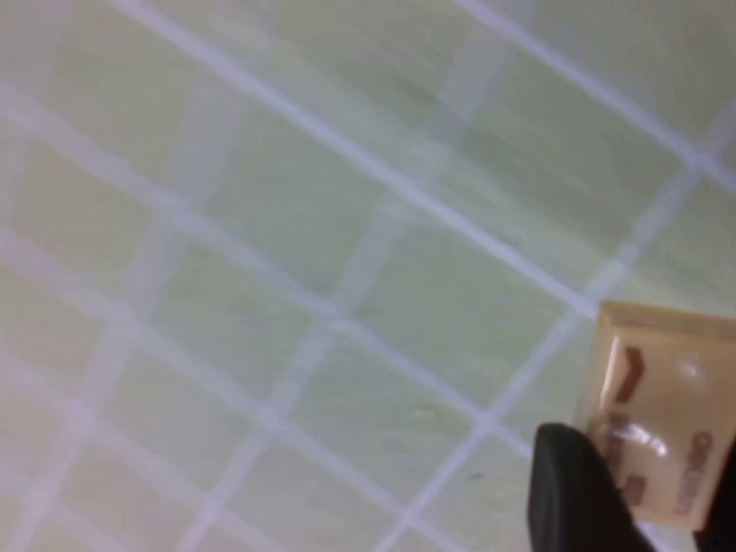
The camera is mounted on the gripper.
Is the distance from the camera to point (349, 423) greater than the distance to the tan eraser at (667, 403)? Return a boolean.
True
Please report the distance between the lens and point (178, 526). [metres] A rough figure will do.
Looks like 0.22 metres.
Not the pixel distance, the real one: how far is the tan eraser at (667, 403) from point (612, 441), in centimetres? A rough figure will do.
roughly 1 centimetre
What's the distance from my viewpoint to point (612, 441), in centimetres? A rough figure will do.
Roughly 11 centimetres from the viewpoint.
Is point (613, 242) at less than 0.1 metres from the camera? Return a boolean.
False
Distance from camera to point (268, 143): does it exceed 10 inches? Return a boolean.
False
